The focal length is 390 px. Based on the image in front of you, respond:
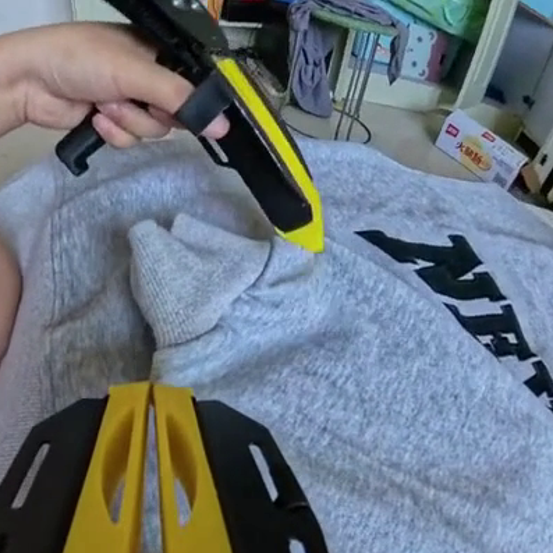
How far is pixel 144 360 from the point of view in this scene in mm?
316

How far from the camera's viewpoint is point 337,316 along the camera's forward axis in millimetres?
379

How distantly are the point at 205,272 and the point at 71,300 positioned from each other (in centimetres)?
13.8

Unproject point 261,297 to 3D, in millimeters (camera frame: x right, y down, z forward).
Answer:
(-13, 18, 345)

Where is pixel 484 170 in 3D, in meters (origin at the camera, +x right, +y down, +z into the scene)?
(1.381, -0.756, 2.541)

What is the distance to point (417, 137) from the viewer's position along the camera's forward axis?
276.4 cm

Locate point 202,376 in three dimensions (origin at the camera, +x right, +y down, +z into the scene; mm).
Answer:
(-57, 77, 298)

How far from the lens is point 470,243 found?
0.578 m

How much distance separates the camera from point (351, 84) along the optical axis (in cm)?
284.7

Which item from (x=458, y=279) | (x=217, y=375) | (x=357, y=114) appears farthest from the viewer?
(x=357, y=114)

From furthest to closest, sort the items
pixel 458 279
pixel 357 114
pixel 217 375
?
pixel 357 114
pixel 458 279
pixel 217 375

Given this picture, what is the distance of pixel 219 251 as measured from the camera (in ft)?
1.265

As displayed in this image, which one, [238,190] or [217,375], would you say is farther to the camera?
[238,190]

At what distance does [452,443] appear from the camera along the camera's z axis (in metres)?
0.320

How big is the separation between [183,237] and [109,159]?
24.4 cm

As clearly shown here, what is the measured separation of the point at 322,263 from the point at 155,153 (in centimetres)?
31.7

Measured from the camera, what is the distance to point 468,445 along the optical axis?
32.4 cm

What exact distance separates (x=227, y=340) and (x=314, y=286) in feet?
0.346

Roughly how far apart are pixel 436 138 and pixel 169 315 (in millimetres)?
3027

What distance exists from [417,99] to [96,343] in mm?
3413

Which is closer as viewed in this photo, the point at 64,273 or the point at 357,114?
the point at 64,273

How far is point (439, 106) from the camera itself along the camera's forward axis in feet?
10.290
